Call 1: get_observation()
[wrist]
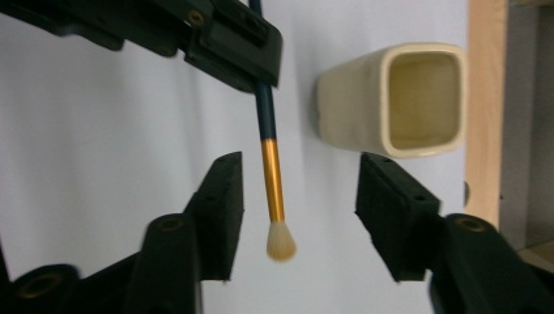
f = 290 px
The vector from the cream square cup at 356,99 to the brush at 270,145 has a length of 0.12 meters.
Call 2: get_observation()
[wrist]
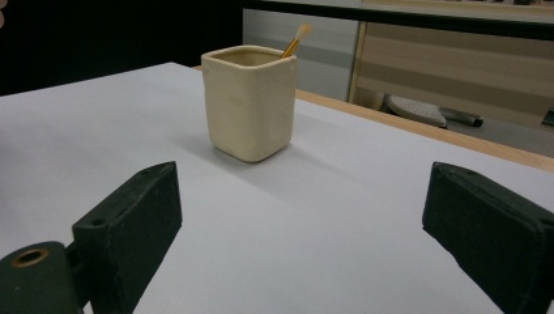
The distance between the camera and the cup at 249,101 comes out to 0.27 meters.
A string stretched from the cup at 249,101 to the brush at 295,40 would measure 0.08 meters.
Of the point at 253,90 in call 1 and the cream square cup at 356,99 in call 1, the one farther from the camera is the cream square cup at 356,99 in call 1.
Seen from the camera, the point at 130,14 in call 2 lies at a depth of 1.08 meters.
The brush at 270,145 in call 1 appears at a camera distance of 0.13 meters.
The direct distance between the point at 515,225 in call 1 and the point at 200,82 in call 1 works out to 1.69 meters.
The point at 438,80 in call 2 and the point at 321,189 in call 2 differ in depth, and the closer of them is the point at 321,189 in call 2.
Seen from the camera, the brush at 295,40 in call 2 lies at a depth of 0.29 meters.
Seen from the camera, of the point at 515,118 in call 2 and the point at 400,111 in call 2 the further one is the point at 400,111 in call 2.
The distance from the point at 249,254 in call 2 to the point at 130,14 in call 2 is 1.20 meters.
